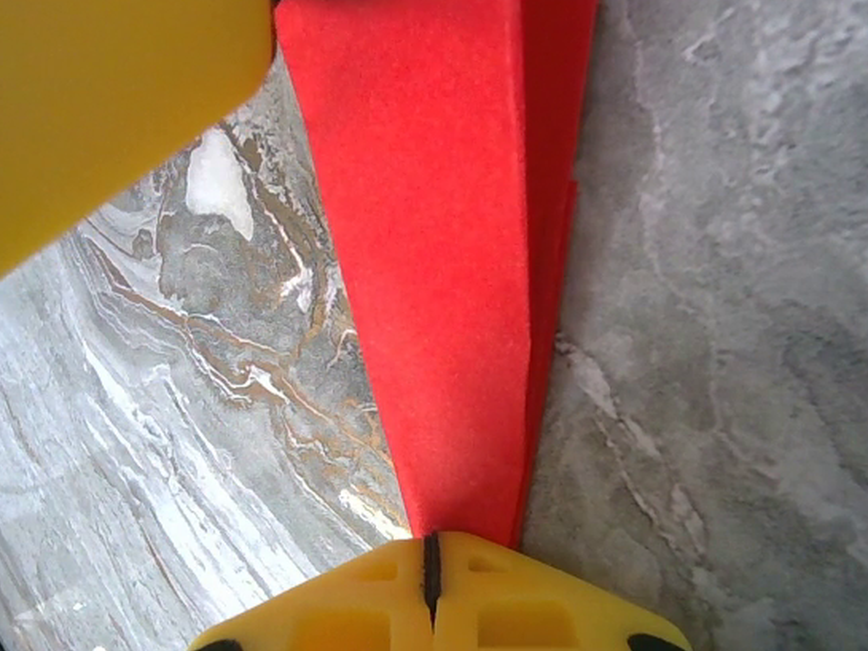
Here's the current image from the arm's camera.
Does the red paper at 435,61 lie closer than 3.8 centimetres to the tips of the claw?
no
